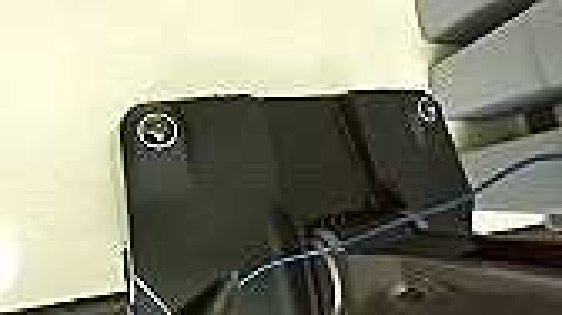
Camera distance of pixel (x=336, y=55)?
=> 946mm
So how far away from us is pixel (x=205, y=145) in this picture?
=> 462mm
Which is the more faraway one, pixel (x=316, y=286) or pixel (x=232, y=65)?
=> pixel (x=232, y=65)
